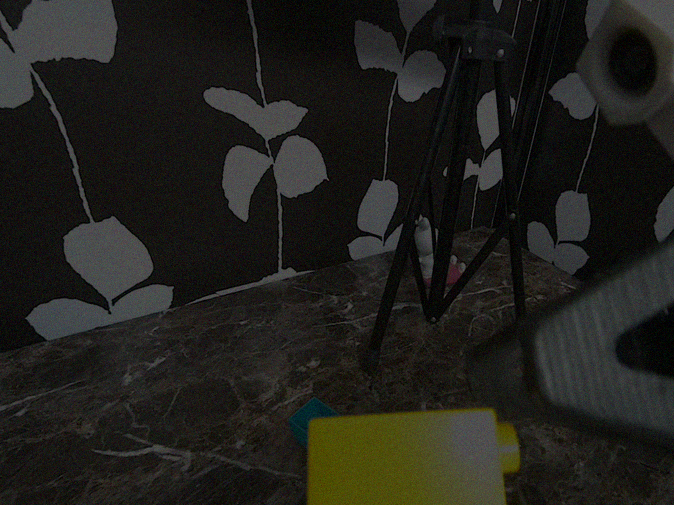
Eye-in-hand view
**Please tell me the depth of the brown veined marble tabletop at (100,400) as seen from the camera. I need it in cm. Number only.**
40.3

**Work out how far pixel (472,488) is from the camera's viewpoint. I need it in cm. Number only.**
6.9

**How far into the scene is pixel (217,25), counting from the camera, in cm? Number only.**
46.3

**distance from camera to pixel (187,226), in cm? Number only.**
53.1

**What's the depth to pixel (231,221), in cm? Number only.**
55.3

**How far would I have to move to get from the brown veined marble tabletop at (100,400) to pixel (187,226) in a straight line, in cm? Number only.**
20.6

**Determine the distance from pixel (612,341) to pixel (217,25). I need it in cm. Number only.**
49.5

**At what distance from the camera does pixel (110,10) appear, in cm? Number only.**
42.4

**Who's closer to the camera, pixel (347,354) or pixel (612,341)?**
pixel (612,341)

